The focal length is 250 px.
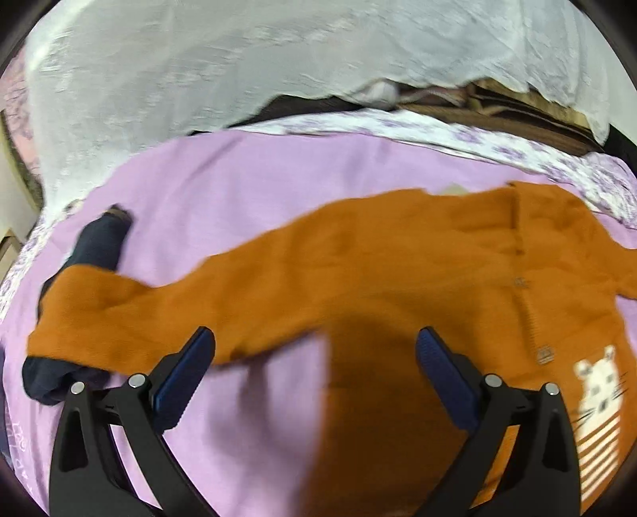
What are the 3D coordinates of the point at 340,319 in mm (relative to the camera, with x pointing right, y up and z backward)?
(14, -33, -135)

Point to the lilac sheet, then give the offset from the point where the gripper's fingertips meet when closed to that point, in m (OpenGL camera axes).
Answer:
(222, 186), offset (-0.120, 0.131, -0.160)

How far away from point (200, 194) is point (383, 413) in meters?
0.304

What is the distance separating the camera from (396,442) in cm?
9.9

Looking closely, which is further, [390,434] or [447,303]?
[447,303]

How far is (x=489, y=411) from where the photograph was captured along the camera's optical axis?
0.162 feet

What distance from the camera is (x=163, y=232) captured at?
241 millimetres

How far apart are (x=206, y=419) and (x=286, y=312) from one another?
9.2cm

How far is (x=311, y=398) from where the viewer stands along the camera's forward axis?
127 mm

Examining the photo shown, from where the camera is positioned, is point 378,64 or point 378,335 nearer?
point 378,335

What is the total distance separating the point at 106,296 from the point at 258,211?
176 mm

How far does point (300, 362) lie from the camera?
0.468 feet

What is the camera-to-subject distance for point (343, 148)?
0.300 meters

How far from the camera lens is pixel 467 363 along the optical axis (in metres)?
0.075

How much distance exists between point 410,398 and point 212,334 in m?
0.111

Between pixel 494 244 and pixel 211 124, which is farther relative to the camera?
pixel 211 124

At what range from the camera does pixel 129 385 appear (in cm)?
5.8

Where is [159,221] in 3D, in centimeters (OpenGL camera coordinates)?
(-19.2, 4.9, -25.4)
